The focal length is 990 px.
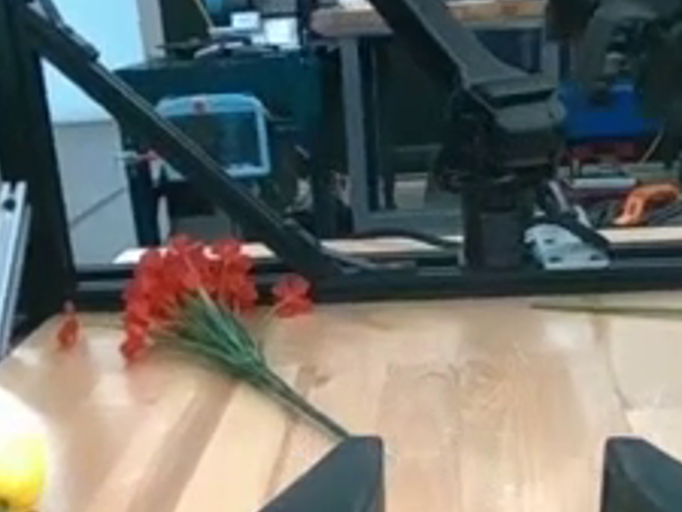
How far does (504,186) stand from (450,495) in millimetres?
327

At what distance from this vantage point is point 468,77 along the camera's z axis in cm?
72.5

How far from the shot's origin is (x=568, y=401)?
0.565 metres

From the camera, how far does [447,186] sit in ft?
2.482

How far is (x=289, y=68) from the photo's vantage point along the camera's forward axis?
281.6 cm

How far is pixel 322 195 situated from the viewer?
2885 millimetres

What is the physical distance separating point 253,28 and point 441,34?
7.335ft

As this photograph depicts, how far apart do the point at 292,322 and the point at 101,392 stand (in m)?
0.159

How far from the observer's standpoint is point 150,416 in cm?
58.5

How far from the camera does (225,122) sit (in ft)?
9.254

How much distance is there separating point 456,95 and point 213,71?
87.71 inches

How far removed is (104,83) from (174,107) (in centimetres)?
215.7

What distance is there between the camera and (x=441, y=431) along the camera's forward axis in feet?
1.767

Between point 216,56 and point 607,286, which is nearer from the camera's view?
point 607,286

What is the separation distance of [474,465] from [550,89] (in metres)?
0.332

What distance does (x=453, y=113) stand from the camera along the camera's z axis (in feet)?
2.412

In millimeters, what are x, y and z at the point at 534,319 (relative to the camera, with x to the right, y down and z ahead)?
(141, 46, 699)

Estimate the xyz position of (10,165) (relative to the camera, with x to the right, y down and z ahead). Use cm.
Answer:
(-25.0, -6.8, 76.6)

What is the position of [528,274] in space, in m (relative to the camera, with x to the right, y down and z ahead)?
(0.146, 0.014, 0.752)
